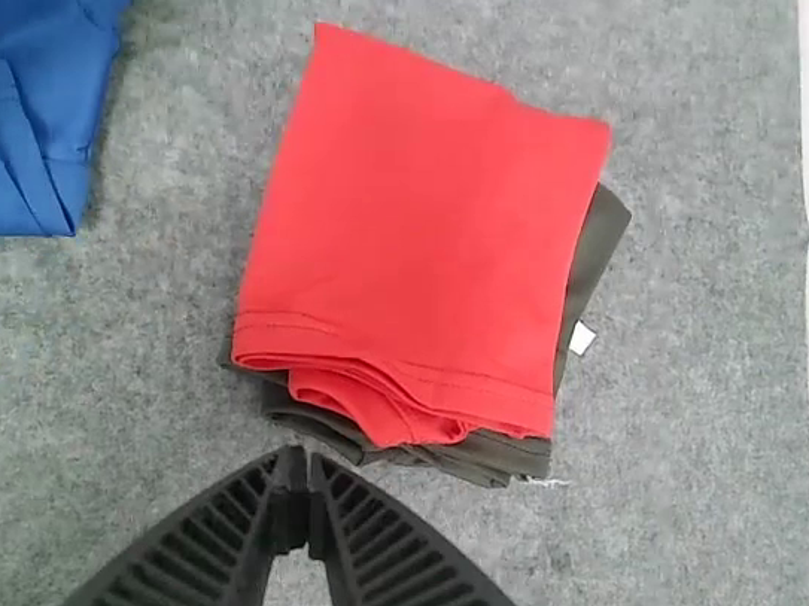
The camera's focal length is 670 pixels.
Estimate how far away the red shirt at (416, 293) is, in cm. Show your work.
True size ≈ 18.6 cm
Edges: (361, 463), (485, 82)
Size in pixels = √((485 − 361)² + (463 − 82)²) = 401 px
Depth = focal length × true size ÷ size in pixels = 670 × 18.6 ÷ 401 = 31.1 cm
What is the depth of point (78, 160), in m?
0.269
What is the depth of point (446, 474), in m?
0.338
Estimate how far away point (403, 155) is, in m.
0.295
